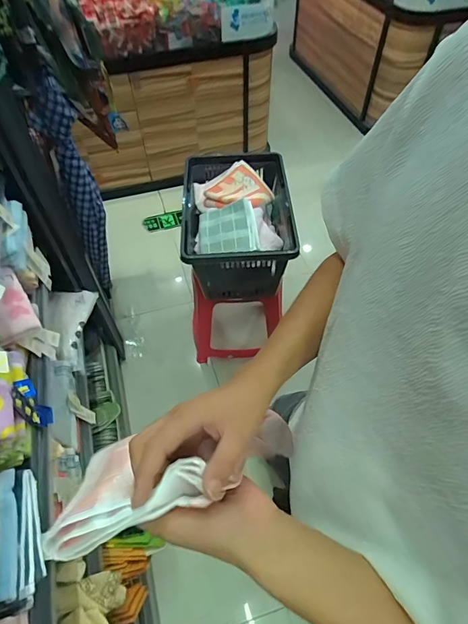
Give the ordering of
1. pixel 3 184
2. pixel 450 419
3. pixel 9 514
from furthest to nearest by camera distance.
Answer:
1. pixel 3 184
2. pixel 9 514
3. pixel 450 419

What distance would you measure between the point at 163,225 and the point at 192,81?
0.82m

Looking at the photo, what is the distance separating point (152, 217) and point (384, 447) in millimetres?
2376

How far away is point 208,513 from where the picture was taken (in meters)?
0.30

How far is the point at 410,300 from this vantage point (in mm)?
261

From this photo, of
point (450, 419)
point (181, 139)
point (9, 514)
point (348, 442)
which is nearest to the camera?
point (450, 419)

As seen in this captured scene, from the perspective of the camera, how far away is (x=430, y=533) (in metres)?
0.27

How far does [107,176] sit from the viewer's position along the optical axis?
253.2 cm

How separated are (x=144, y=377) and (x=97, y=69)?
1.29 metres

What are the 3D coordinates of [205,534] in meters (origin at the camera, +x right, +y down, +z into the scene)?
(-0.022, 0.171, 0.298)

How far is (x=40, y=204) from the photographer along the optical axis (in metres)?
1.06

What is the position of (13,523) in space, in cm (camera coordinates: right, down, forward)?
(-35.3, 33.9, 62.4)

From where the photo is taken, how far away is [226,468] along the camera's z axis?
1.013 ft

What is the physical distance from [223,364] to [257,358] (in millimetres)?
1300

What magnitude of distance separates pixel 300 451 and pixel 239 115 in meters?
2.50

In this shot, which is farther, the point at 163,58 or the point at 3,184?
the point at 163,58

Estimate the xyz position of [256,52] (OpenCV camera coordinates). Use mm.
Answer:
(122, -1400, 2095)

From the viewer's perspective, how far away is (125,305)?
214.9 cm

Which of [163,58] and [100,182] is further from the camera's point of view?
[100,182]

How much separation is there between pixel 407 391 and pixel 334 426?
10.4 cm

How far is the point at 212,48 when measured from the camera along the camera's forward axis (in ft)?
6.55

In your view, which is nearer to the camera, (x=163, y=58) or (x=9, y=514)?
(x=9, y=514)

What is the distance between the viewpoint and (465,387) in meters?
0.21
